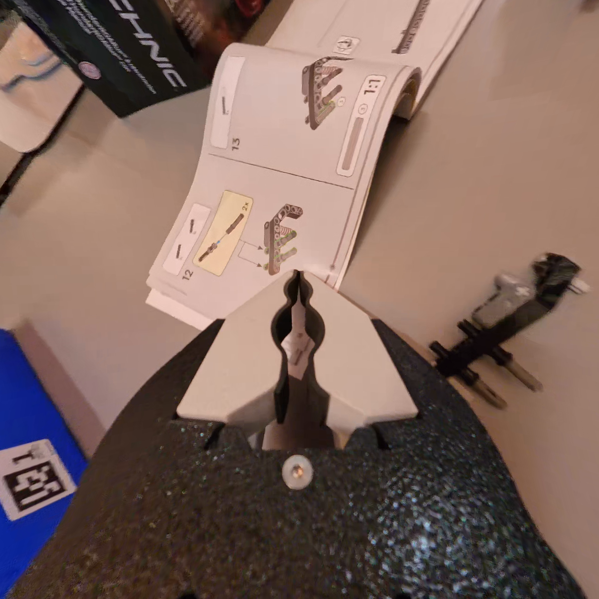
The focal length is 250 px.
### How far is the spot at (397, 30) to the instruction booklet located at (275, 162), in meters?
0.119 meters

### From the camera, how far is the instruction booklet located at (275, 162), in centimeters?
16.0 centimeters

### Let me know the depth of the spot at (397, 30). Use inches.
6.5 inches

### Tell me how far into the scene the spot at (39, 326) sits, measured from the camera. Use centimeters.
20.3 centimeters

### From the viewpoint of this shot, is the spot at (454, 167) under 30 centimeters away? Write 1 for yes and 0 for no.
1

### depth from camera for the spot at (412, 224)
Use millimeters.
143 millimeters

